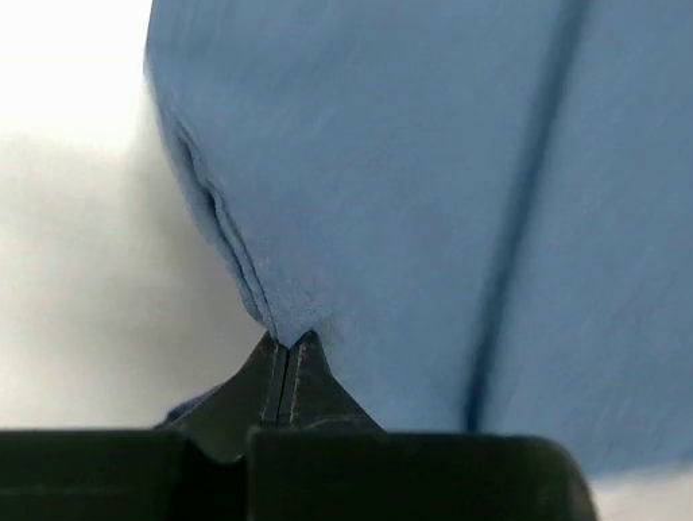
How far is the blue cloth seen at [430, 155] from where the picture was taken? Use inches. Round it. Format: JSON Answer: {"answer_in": 9}
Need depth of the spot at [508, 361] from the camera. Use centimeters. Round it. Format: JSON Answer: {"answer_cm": 26}
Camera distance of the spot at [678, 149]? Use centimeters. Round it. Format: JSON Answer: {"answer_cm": 27}
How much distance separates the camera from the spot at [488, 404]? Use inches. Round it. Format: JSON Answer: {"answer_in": 10}
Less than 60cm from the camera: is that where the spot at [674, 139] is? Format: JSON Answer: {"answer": true}
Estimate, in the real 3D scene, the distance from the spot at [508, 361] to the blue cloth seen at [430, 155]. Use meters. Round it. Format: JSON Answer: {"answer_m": 0.11}
